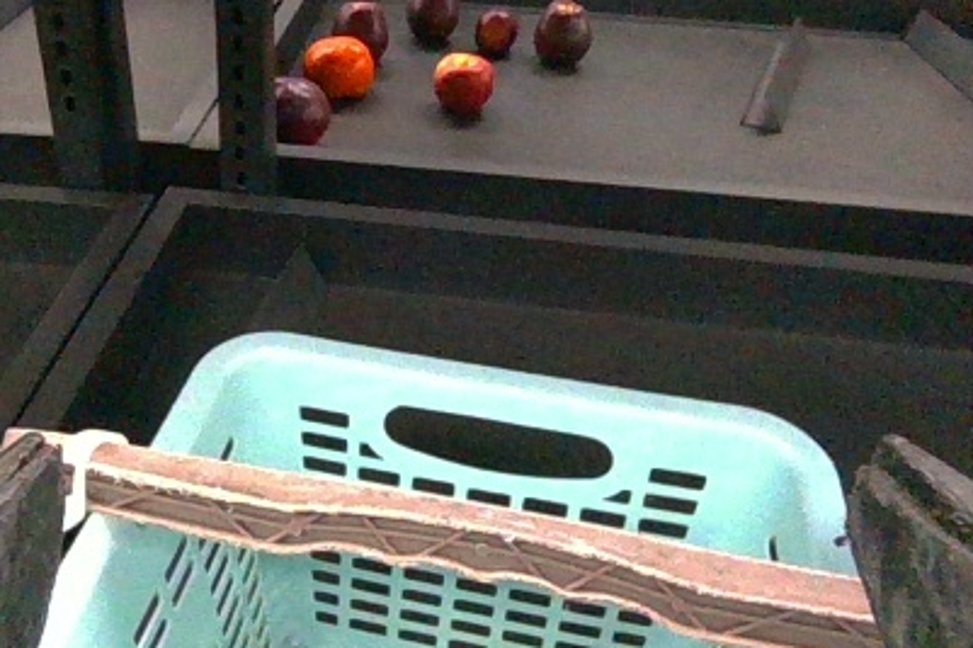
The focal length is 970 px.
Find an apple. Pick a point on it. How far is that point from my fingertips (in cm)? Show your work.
Where the fingertips would meet: at (450, 463), depth ~ 10.2 cm
Apple: at (464, 86), depth ~ 118.8 cm
Forward = object depth - fingertip depth = 118.8 - 10.2 = 108.6 cm
Right of the fingertips ~ 11.3 cm
Down from the fingertips ~ -23.4 cm
Straight-line distance = sqrt(forward**2 + right**2 + down**2) = sqrt(108.6**2 + 11.3**2 + (-23.4)**2) = 111.7 cm
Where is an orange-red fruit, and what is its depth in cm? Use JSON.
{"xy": [338, 66], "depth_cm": 121.2}
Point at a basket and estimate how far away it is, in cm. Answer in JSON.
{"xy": [561, 396], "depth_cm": 43.5}
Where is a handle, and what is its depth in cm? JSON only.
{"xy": [488, 547], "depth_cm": 25.9}
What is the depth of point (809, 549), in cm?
38.0
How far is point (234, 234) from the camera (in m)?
0.850
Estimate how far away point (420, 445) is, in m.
0.499
